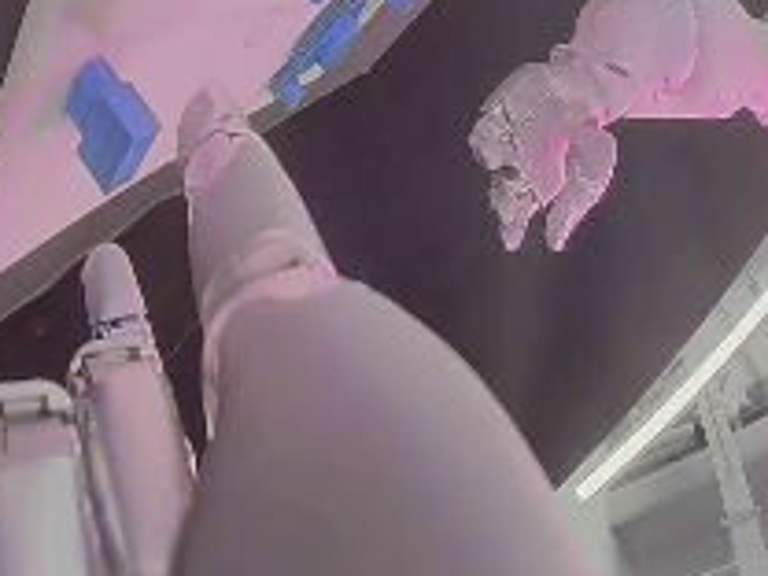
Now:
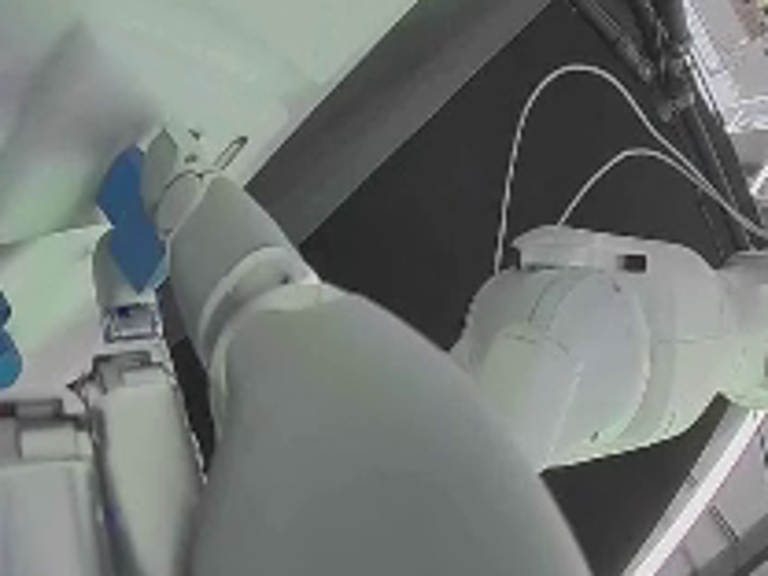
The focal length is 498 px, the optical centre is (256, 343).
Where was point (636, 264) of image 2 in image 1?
out of view
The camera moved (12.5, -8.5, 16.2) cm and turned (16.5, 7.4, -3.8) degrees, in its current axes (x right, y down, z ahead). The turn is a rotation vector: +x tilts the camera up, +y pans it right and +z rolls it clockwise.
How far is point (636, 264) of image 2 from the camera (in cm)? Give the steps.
Same point in image 1: out of view, so can't triangulate
Estimated depth ≈ 22.1 cm
